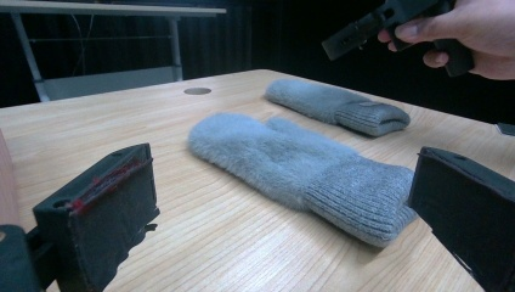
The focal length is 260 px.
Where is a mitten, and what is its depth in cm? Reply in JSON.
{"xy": [307, 172], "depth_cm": 20.8}
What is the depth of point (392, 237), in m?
0.16
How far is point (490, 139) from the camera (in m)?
0.33
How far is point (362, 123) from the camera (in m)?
0.32
